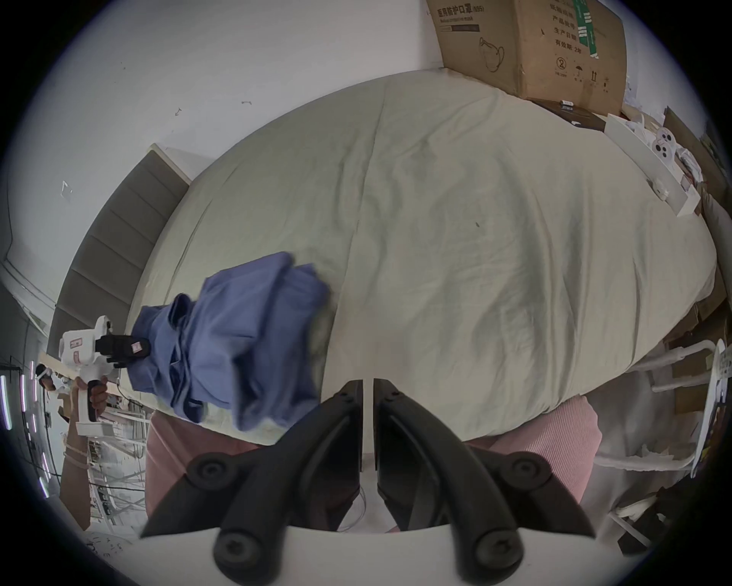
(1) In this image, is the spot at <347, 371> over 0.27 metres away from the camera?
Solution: no
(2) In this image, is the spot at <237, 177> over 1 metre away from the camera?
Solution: no
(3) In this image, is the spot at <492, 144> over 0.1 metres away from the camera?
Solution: yes
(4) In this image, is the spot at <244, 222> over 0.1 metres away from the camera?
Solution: yes
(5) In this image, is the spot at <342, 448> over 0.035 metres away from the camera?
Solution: yes
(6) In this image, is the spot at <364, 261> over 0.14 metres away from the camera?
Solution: yes
